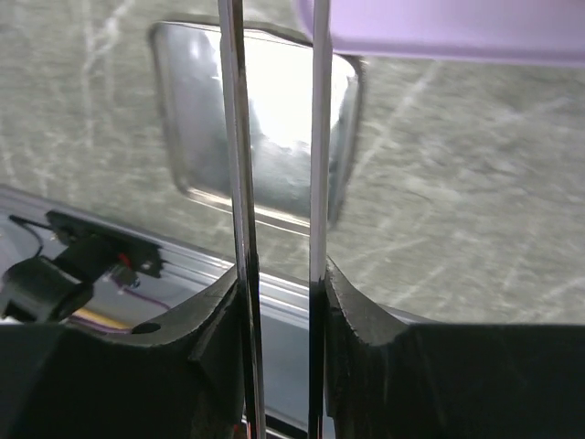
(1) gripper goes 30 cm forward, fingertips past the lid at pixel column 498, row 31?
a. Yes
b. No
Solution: a
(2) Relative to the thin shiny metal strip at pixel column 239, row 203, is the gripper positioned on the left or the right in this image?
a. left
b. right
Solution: b
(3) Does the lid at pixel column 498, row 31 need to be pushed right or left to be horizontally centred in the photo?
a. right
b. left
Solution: b
